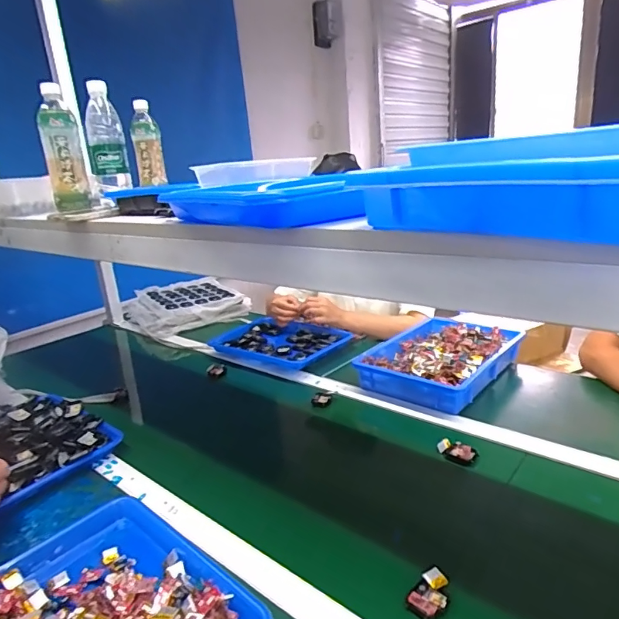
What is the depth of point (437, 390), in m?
1.00
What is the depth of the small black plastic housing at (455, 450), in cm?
75.3
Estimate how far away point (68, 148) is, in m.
0.80
